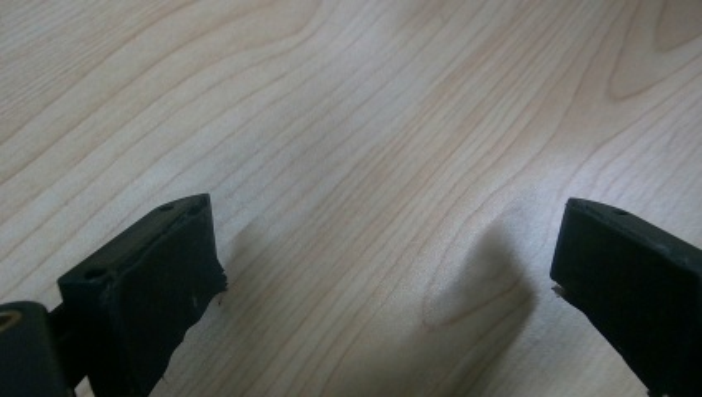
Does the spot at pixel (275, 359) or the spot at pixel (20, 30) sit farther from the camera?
the spot at pixel (20, 30)

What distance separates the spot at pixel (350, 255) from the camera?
about 0.106 m

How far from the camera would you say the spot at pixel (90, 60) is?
about 0.121 m

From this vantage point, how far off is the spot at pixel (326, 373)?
about 0.097 m

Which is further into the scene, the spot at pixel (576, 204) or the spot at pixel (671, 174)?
the spot at pixel (671, 174)

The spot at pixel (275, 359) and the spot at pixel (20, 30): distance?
about 0.140 m

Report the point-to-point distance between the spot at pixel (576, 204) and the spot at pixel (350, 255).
about 0.059 m

